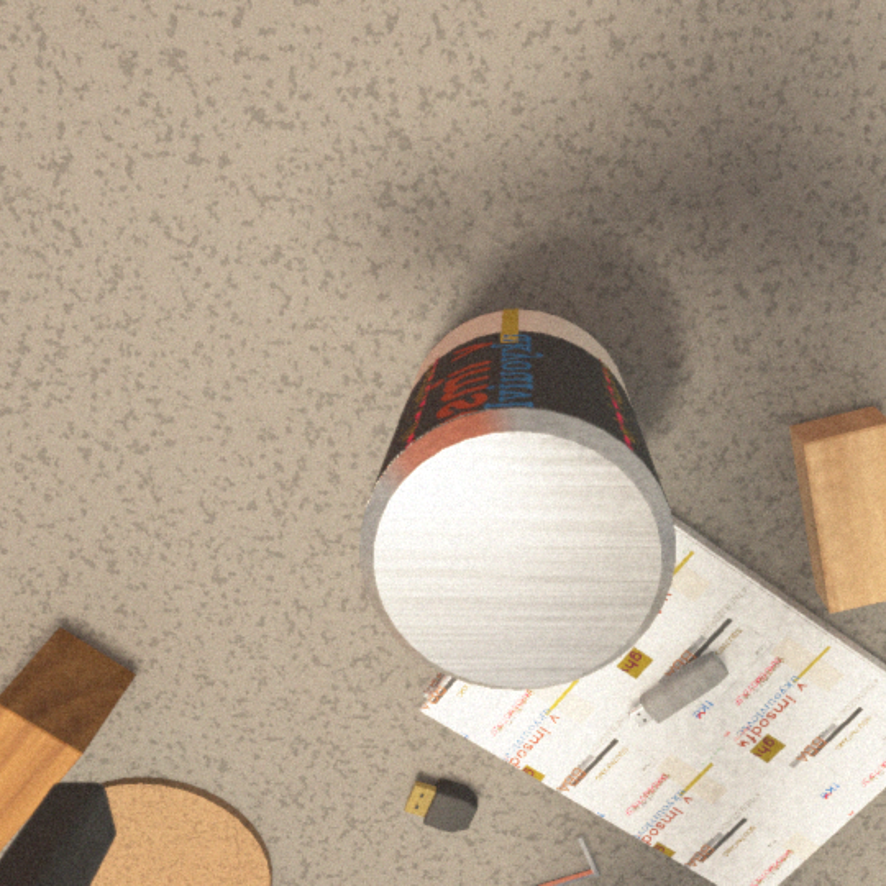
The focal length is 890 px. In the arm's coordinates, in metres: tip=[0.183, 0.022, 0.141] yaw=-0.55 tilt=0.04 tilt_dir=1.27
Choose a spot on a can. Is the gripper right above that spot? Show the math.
Can: at (517, 509)
Spot straight below the gripper: (519, 504)
Error right in the picture ≈ -0.001 m
Error up in the picture ≈ -0.001 m
Picture right, in the arm's axes = (cos(yaw), sin(yaw)) = (cos(-0.55), sin(-0.55)) = (0.853, -0.523)
Picture up, in the arm's axes = (-sin(yaw), cos(yaw)) = (0.523, 0.853)
Move = error right × picture right + error up × picture up = -0.001 × (0.853, -0.523) + (-0.001) × (0.523, 0.853) = (-0.001, 0.000) m
New position = tip + move = (0.183, 0.022) + (-0.001, 0.000) = (0.182, 0.022) m
Length of the move = √((-0.001)² + 0.000²) = 0.001 m
Lined up (within 0.02 m)? 0.001 < 0.02, so yes
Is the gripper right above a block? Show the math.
Block: at (852, 507)
Spot straight below the gripper: (519, 504)
Error right in the picture ≈ 0.112 m
Error up in the picture ≈ -0.045 m
Picture right, in the arm's axes = (cos(yaw), sin(yaw)) = (cos(-0.55), sin(-0.55)) = (0.853, -0.523)
Picture up, in the arm's axes = (-sin(yaw), cos(yaw)) = (0.523, 0.853)
Move = error right × picture right + error up × picture up = 0.112 × (0.853, -0.523) + (-0.045) × (0.523, 0.853) = (0.072, -0.097) m
New position = tip + move = (0.183, 0.022) + (0.072, -0.097) = (0.255, -0.075) m
Length of the move = √(0.072² + (-0.097)²) = 0.121 m
Lined up (within 0.02 m)? 0.121 ≥ 0.02, so no
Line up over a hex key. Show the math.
Hex key: at (580, 875)
Spot straight below the gripper: (519, 504)
Error right in the picture ≈ 0.023 m
Error up in the picture ≈ -0.224 m
Picture right, in the arm's axes = (cos(yaw), sin(yaw)) = (cos(-0.55), sin(-0.55)) = (0.853, -0.523)
Picture up, in the arm's axes = (-sin(yaw), cos(yaw)) = (0.523, 0.853)
Move = error right × picture right + error up × picture up = 0.023 × (0.853, -0.523) + (-0.224) × (0.523, 0.853) = (-0.098, -0.203) m
New position = tip + move = (0.183, 0.022) + (-0.098, -0.203) = (0.085, -0.181) m
Length of the move = √((-0.098)² + (-0.203)²) = 0.225 m
Lined up already (within 0.02 m)? 0.225 ≥ 0.02, so no
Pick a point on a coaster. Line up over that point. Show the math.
Coaster: at (179, 839)
Spot straight below the gripper: (519, 504)
Error right in the picture ≈ -0.144 m
Error up in the picture ≈ -0.198 m
Picture right, in the arm's axes = (cos(yaw), sin(yaw)) = (cos(-0.55), sin(-0.55)) = (0.853, -0.523)
Picture up, in the arm's axes = (-sin(yaw), cos(yaw)) = (0.523, 0.853)
Move = error right × picture right + error up × picture up = -0.144 × (0.853, -0.523) + (-0.198) × (0.523, 0.853) = (-0.226, -0.094) m
New position = tip + move = (0.183, 0.022) + (-0.226, -0.094) = (-0.043, -0.072) m
Length of the move = √((-0.226)² + (-0.094)²) = 0.245 m
Lined up already (within 0.02 m)? 0.245 ≥ 0.02, so no
